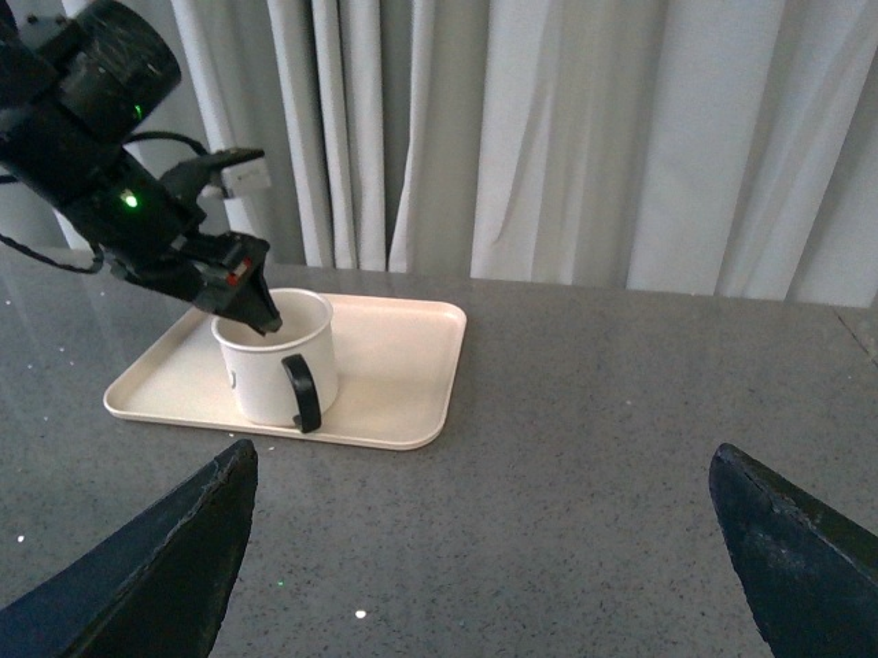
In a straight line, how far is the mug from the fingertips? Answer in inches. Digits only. 13.6
